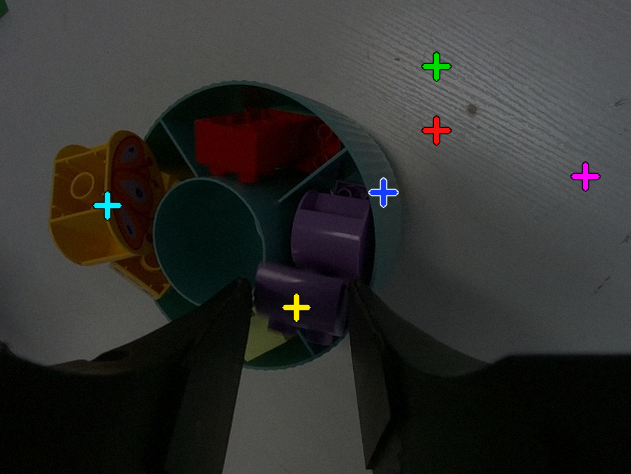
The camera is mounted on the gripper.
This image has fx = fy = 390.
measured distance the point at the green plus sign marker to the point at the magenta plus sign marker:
106 mm
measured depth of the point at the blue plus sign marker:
184 mm
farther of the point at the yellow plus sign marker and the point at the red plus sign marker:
The point at the red plus sign marker
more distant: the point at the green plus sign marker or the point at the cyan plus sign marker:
The point at the green plus sign marker
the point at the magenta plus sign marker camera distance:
215 mm
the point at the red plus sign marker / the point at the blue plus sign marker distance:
83 mm
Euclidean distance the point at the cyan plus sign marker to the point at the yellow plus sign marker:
94 mm
